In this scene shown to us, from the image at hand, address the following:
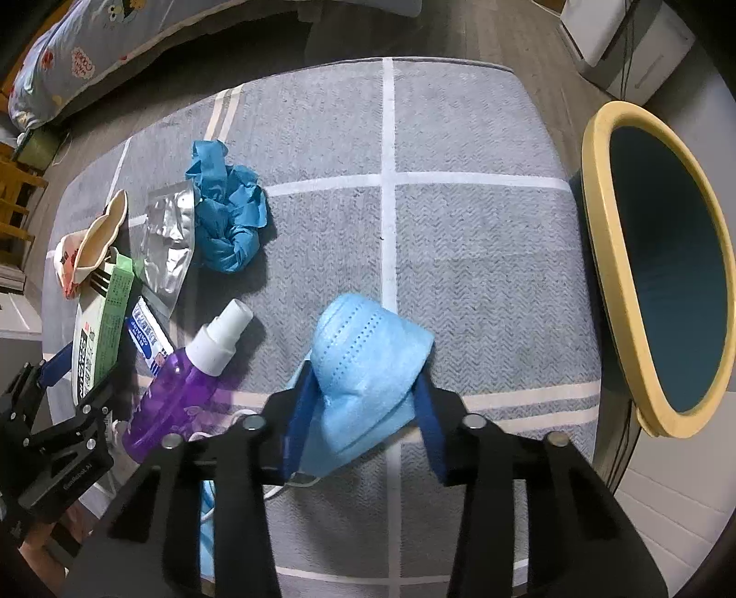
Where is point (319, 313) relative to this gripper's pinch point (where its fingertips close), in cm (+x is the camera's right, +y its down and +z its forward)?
(-2.3, -3.0, 0.8)

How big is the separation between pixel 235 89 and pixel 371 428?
0.250 m

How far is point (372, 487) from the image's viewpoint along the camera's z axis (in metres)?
0.123

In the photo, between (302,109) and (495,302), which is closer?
(495,302)

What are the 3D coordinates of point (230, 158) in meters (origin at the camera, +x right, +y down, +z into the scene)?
(-0.089, -0.095, 0.155)

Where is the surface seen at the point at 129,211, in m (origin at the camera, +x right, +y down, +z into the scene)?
(-0.188, -0.072, 0.160)

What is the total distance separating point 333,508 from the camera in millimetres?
123

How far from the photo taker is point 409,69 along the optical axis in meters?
0.150

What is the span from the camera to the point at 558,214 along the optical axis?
0.415 ft

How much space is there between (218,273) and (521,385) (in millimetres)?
173

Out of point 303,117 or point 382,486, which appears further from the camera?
point 303,117

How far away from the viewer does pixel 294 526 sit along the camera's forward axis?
123 millimetres

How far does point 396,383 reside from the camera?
10.4cm

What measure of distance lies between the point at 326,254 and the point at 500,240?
0.090 m

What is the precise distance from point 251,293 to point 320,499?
0.389 ft

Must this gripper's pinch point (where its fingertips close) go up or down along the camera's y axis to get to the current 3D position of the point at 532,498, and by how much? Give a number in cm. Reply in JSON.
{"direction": "down", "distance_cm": 1.7}

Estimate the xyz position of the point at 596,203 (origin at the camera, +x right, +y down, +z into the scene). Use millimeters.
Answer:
(117, -49, 100)

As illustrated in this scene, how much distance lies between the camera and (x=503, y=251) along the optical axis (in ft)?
0.427

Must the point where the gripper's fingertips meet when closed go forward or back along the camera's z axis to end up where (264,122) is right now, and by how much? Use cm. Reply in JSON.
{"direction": "forward", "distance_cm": 2.6}

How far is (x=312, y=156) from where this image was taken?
0.148 metres

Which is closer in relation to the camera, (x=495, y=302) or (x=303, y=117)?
(x=495, y=302)

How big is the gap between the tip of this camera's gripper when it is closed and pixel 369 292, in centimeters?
4.1

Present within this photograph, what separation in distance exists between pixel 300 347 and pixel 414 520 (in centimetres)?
11.4

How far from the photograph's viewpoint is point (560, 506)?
4.0cm

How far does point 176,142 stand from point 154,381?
179mm
